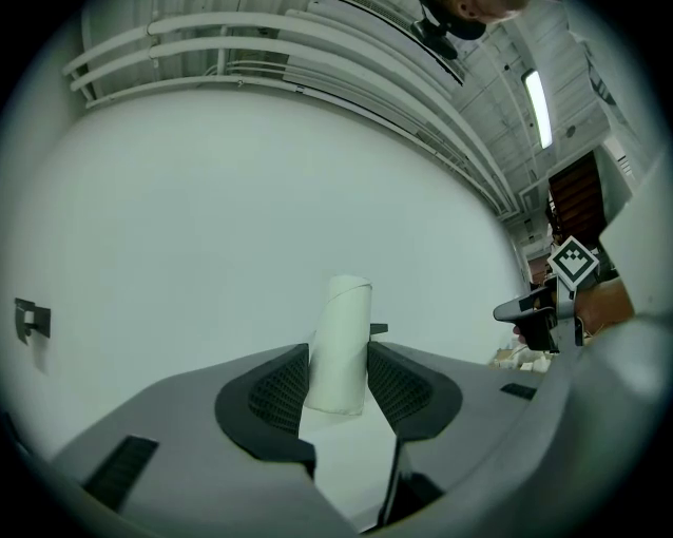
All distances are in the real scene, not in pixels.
**Could you work out the distance between pixel (268, 288) and pixel (457, 314)? Round it. Answer in a sentence.**
It's about 91 centimetres.

**Checking: how far is pixel (258, 159) from my camera right now? Round it. Tell me briefly.**
Estimated at 51 centimetres.

**Is pixel (305, 127) in front of pixel (219, 244), as seen from the camera?**
No.

**Does the camera see pixel (268, 288) from a shorter distance than pixel (392, 238)?**
Yes.

**closer to camera: pixel (247, 335) or pixel (457, 314)? Answer in a sentence.**
Pixel (247, 335) is closest.

